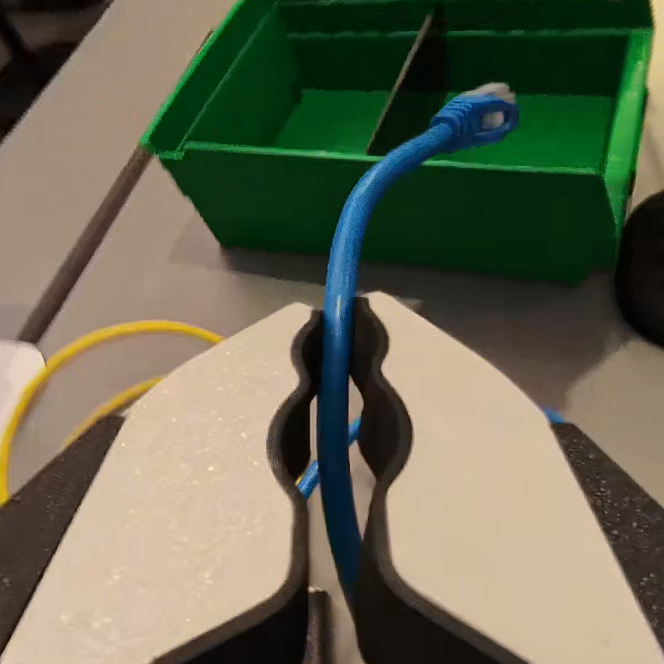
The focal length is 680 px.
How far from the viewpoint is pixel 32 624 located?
0.219 ft

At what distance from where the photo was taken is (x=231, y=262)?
503mm

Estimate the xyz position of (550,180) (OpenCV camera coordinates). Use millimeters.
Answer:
(113, -78, 349)

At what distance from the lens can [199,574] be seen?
0.072 meters

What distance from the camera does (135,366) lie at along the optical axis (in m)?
0.462

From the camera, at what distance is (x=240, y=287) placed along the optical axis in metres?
0.485

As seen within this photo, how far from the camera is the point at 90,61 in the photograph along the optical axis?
0.734m

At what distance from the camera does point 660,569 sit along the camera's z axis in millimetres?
73

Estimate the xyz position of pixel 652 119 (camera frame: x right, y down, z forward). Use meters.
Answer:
(0.235, -0.155, 0.495)

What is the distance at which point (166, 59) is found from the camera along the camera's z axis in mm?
700

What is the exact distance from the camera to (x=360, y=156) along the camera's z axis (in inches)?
15.01

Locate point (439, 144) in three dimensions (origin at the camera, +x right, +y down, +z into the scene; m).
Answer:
(0.027, -0.046, 0.169)
